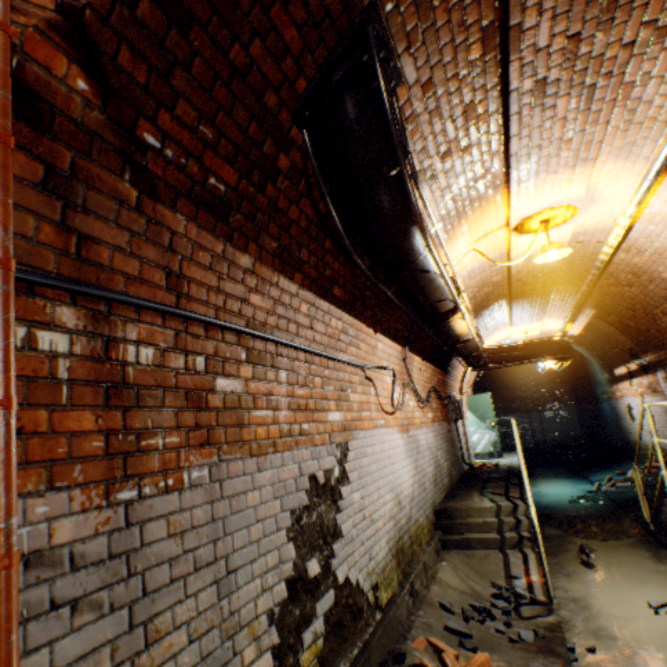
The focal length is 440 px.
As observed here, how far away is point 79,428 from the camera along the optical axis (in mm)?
1504

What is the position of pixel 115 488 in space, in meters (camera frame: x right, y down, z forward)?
(-0.84, 0.60, 1.60)

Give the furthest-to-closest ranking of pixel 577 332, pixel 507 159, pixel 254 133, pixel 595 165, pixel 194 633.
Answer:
pixel 577 332 > pixel 595 165 > pixel 507 159 > pixel 254 133 > pixel 194 633

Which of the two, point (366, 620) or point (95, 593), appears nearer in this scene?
point (95, 593)

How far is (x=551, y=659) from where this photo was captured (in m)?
3.96

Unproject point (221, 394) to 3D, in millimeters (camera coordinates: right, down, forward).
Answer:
(-617, 336, 2348)

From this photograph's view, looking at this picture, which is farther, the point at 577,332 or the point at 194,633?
the point at 577,332

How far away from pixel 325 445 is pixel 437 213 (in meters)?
2.90

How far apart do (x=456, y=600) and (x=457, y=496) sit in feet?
10.5

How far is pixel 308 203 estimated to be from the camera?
10.3ft

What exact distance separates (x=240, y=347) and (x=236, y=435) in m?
0.52

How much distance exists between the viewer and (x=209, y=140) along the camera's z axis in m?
2.17

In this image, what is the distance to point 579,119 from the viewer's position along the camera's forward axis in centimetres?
413

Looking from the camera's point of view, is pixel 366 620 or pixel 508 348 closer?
pixel 366 620

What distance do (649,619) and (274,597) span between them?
15.4ft

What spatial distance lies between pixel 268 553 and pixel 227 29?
8.75 ft

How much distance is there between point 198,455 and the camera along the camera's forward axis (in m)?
2.08

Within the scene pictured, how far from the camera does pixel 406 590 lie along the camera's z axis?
14.8ft

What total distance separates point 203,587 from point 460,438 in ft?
34.7

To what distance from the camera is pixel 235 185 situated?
2428 mm

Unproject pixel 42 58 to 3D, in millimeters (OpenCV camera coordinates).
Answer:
(-954, -891, 1426)

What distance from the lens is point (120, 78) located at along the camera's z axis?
1.68 m

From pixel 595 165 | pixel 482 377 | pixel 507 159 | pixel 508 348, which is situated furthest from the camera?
pixel 482 377
